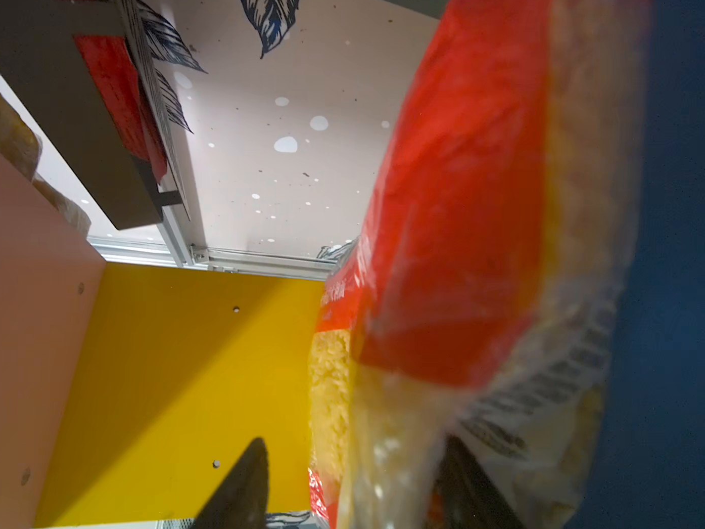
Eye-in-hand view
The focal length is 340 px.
Which of pixel column 298, row 123 and pixel column 46, row 496 is at the front, depth-wise? -> pixel column 46, row 496
Which has the lower depth value, pixel column 382, row 5 or pixel column 302, row 186? -> pixel column 382, row 5
Pixel column 349, row 528 closer than 63 millimetres to the lens? True or false? -> false
Which is at less depth: pixel column 231, row 217 or pixel column 222, row 294? -> pixel column 222, row 294
